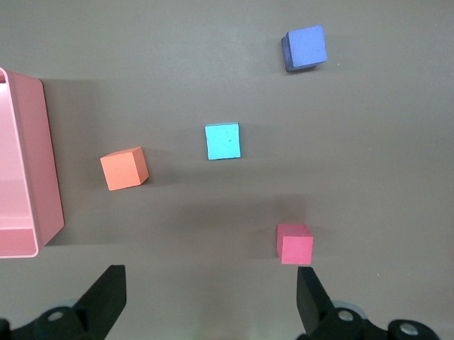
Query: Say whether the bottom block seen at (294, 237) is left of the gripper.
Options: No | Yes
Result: No
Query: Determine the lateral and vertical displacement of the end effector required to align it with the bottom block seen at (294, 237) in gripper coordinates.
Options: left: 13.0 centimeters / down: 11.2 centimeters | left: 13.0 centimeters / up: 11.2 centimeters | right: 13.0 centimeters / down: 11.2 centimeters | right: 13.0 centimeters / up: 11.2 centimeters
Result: right: 13.0 centimeters / down: 11.2 centimeters
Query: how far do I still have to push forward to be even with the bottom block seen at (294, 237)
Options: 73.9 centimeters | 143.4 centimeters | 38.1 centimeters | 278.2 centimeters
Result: 38.1 centimeters
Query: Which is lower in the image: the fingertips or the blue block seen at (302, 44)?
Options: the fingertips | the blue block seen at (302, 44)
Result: the fingertips
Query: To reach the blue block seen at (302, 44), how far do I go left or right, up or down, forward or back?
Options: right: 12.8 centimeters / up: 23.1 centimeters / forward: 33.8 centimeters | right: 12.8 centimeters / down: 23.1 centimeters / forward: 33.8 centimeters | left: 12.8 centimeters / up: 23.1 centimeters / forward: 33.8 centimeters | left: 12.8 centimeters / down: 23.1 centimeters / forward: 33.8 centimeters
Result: right: 12.8 centimeters / up: 23.1 centimeters / forward: 33.8 centimeters
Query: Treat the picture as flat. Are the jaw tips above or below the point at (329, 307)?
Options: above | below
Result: above
